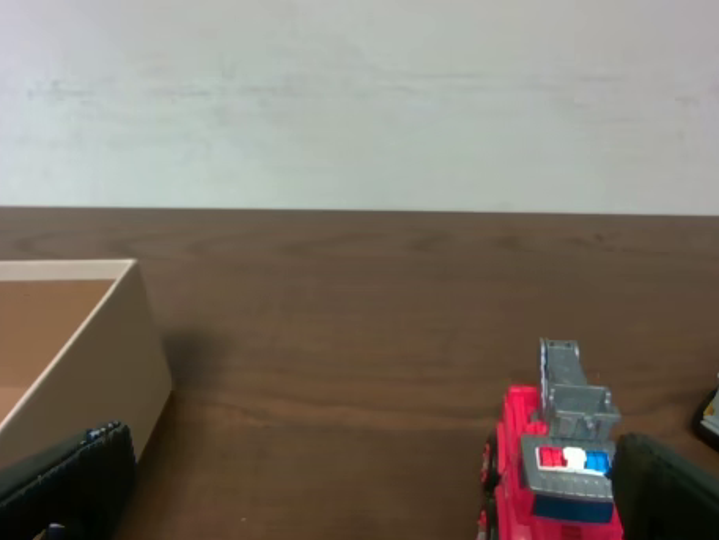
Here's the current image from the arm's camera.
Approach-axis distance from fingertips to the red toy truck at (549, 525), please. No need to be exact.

0.08 m

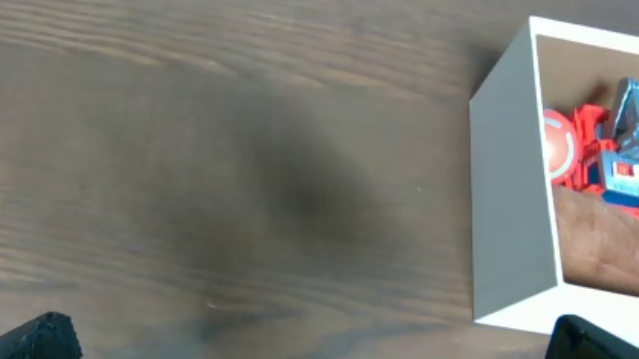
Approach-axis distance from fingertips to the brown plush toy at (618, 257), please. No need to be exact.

0.17 m

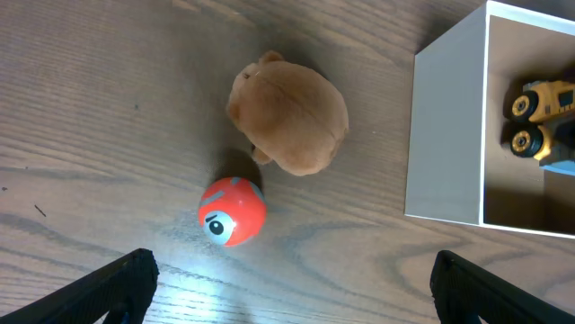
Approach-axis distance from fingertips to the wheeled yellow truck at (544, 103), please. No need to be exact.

0.22 m

